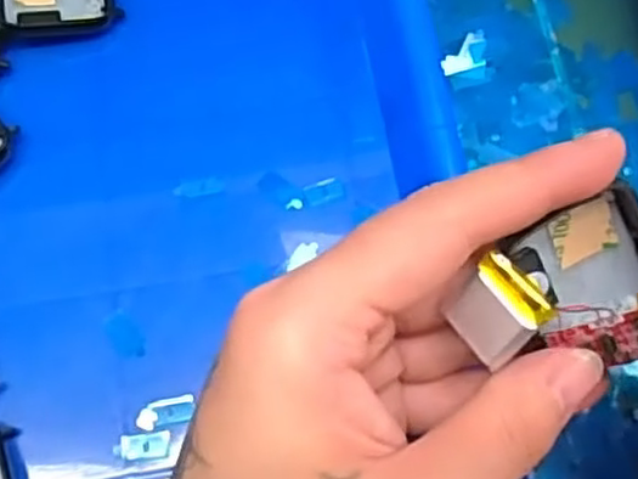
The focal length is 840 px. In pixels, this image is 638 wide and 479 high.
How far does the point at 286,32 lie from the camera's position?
319mm

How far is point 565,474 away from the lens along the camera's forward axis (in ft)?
0.912

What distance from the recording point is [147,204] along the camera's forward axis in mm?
297

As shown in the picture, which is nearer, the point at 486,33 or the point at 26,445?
the point at 26,445

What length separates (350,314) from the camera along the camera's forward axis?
172 mm

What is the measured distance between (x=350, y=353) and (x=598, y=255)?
74mm

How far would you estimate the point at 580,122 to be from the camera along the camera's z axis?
0.314 metres

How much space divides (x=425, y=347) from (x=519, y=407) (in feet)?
0.103

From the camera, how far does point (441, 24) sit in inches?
12.71

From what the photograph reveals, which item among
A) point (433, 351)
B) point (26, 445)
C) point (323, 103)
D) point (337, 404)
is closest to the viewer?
point (337, 404)

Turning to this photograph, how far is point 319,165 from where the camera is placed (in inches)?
11.96

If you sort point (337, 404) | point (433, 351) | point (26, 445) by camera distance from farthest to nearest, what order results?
point (26, 445)
point (433, 351)
point (337, 404)

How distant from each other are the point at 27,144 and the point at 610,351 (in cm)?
20.9

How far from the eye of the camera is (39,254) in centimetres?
29.1

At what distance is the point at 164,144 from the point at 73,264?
5.3 centimetres

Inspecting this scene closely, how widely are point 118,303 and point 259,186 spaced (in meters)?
0.063

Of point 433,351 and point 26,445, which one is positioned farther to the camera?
point 26,445

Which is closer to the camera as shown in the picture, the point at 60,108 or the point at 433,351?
the point at 433,351

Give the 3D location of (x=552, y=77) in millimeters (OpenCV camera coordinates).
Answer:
(89, -62, 319)

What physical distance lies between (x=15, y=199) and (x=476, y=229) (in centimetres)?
18.5

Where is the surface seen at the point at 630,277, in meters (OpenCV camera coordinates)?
(0.077, 0.009, 0.209)

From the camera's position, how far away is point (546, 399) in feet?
0.623

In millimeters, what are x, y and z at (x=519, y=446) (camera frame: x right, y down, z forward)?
(43, 44, 184)
